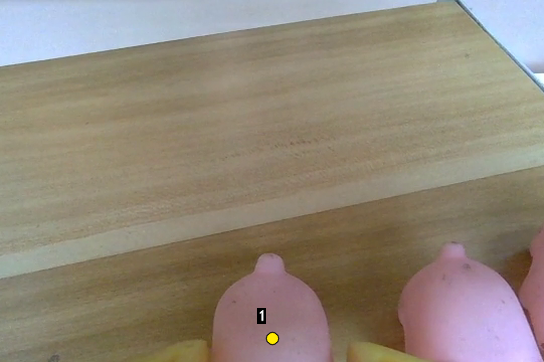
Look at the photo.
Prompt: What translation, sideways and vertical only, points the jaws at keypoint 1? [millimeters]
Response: Left by 1 millimetre and up by 12 millimetres.

